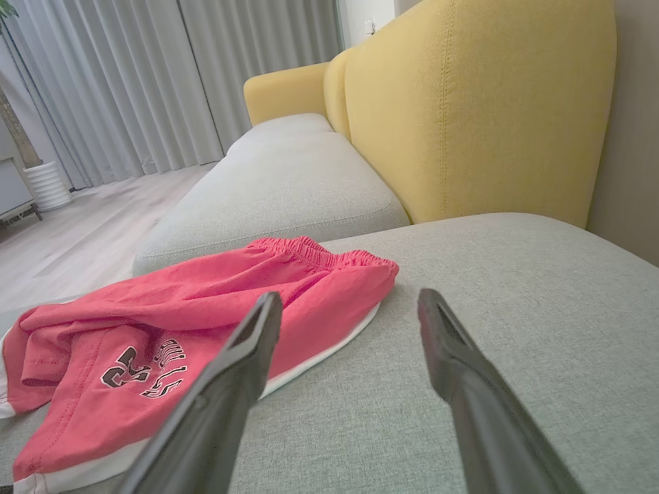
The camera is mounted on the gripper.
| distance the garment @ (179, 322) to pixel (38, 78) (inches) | 170.4 |
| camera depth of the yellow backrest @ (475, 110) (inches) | 20.2 |
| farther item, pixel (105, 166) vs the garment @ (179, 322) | pixel (105, 166) |
